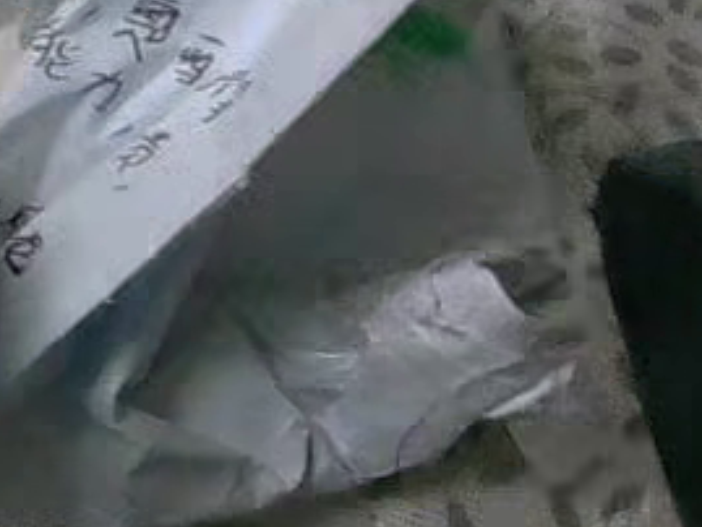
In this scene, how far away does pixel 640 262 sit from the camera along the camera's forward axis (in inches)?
3.90

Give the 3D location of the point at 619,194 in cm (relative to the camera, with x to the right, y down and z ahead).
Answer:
(2.4, -0.7, 10.2)

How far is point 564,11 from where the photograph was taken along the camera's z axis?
14.1 centimetres

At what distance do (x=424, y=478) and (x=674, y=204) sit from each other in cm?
4.3

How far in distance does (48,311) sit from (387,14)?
3.9 cm

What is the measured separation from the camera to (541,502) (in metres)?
0.121

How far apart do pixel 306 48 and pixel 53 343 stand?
3.4 centimetres

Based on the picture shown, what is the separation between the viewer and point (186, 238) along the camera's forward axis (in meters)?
0.092

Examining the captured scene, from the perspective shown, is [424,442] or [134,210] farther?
[424,442]

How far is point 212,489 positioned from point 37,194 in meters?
0.035

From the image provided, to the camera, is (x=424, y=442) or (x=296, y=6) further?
(x=424, y=442)

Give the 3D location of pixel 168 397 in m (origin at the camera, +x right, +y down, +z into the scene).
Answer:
(-0.018, 0.013, 0.107)

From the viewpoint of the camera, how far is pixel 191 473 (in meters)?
0.108

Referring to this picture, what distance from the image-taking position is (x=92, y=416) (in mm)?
100

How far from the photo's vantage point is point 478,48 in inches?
5.32

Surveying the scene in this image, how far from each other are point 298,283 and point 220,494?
0.076 ft

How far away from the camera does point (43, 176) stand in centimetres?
9.6

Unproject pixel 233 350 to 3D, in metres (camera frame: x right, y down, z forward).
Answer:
(-0.012, 0.009, 0.112)

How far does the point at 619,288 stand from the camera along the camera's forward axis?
0.343 ft

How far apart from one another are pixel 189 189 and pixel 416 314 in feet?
0.114
